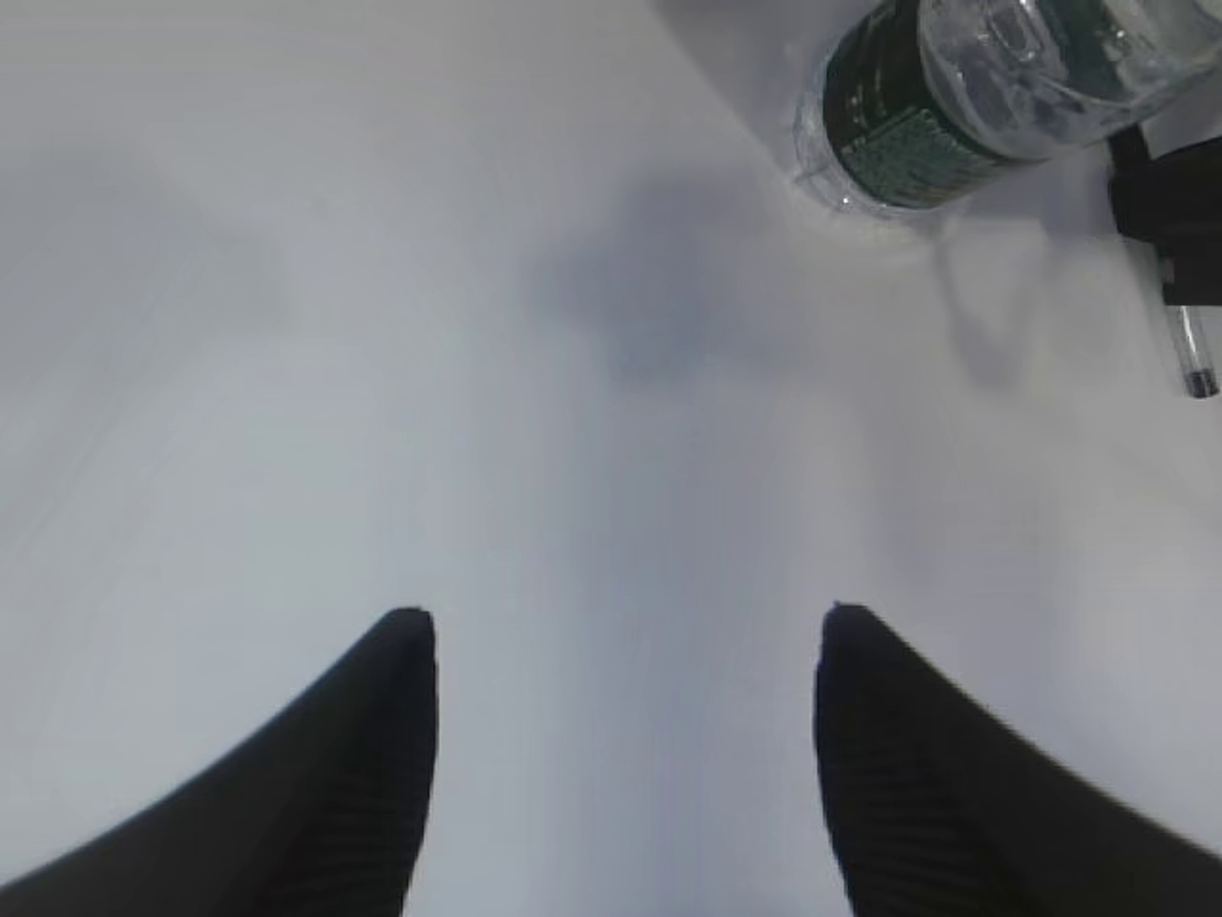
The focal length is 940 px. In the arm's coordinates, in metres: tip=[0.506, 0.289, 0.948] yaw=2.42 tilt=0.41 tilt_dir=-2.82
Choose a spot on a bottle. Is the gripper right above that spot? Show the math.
Bottle: at (955, 96)
Spot straight below the gripper: (497, 531)
Offset right in the picture ≈ 0.104 m
Offset up in the picture ≈ 0.117 m
Picture right, in the arm's axes = (cos(yaw), sin(yaw)) = (cos(2.42), sin(2.42)) = (-0.751, 0.661)
Picture up, in the arm's axes = (-sin(yaw), cos(yaw)) = (-0.661, -0.751)
Move = offset right × picture right + offset up × picture up = 0.104 × (-0.751, 0.661) + 0.117 × (-0.661, -0.751) = (-0.155, -0.019) m
Goal = tip + move = (0.506, 0.289) + (-0.155, -0.019) = (0.351, 0.270) m
Distance to move = √((-0.155)² + (-0.019)²) = 0.156 m
Lined up (within 0.02 m)? 0.156 ≥ 0.02, so no
